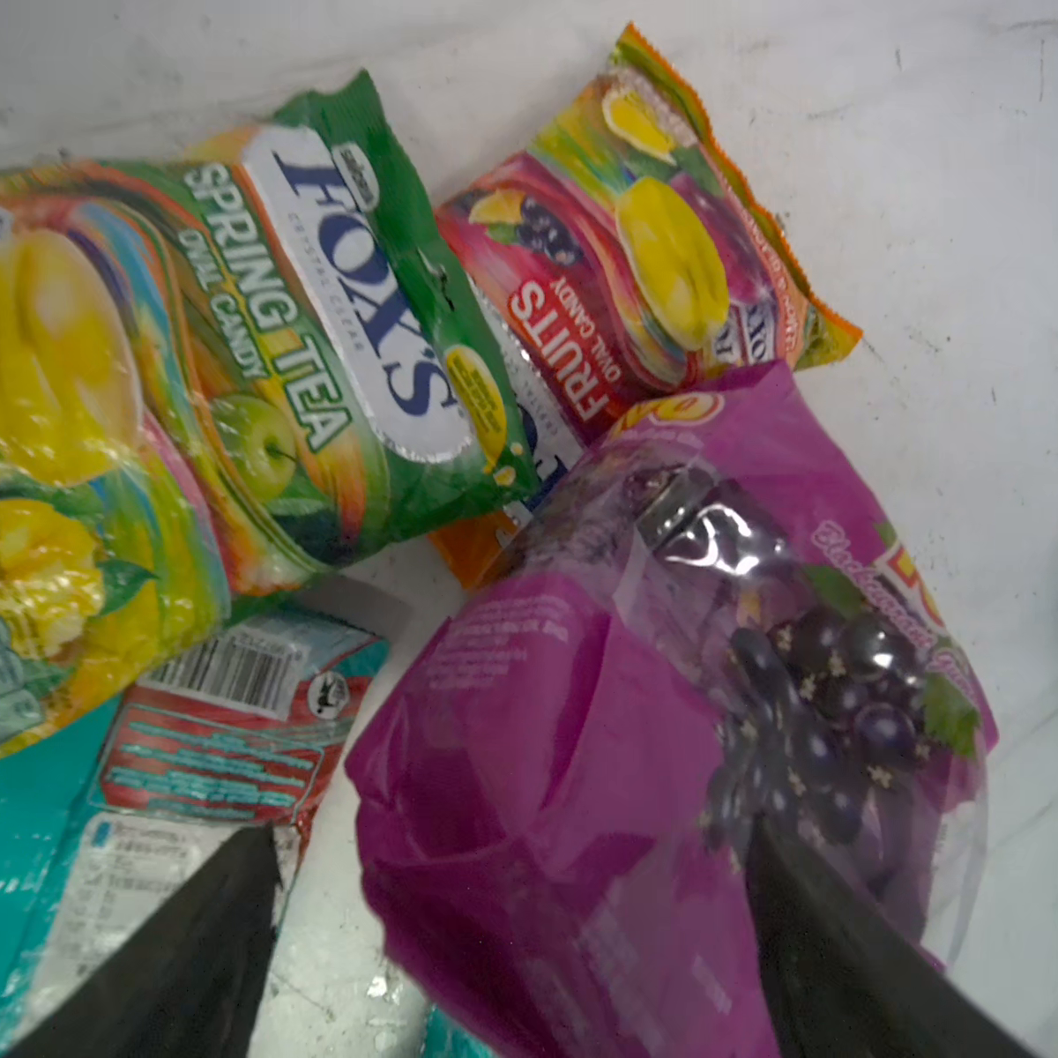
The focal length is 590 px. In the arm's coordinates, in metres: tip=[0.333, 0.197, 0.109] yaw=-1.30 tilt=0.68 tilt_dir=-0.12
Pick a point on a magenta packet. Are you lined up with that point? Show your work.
Magenta packet: at (540, 715)
Spot straight below the gripper: (510, 853)
Error right in the image ≈ 0.007 m
Error up in the image ≈ 0.020 m
Image right, in the arm's axes = (cos(yaw), sin(yaw)) = (cos(-1.30), sin(-1.30)) = (0.267, -0.964)
Image up, in the arm's axes = (-sin(yaw), cos(yaw)) = (0.964, 0.267)
Move = error right * image right + error up * image up = 0.007 * (0.267, -0.964) + 0.020 * (0.964, 0.267) = (0.021, -0.001) m
New position = tip + move = (0.333, 0.197) + (0.021, -0.001) = (0.354, 0.196) m
Length of the move = sqrt(0.021^2 + (-0.001)^2) = 0.021 m
Lined up (within 0.02 m)? 0.021 >= 0.02, so no
